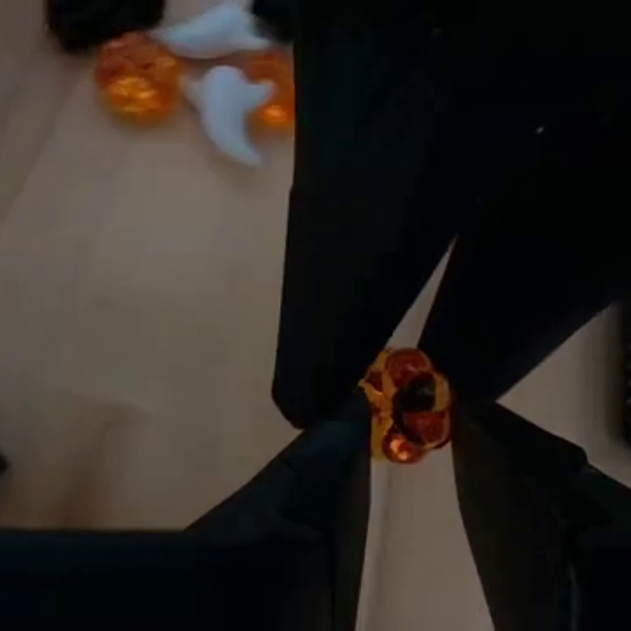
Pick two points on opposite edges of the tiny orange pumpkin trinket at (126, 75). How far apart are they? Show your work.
Real span ≈ 2.2 cm
Edge pixels: (95, 73), (177, 79)
Apparent span = sqrt((177 - 95)^2 + (79 - 73)^2) = 82 px
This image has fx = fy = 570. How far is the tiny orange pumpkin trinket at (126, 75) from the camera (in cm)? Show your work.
Depth = focal length * real span / apparent span = 570 * 2.2 / 82 = 15.3 cm
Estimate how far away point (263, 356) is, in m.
0.159
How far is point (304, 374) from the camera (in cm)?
9.7
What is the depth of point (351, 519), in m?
0.073
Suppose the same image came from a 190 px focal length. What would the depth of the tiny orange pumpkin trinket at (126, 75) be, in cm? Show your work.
Depth = focal length * real span / apparent span = 190 * 2.2 / 82 = 5.1 cm
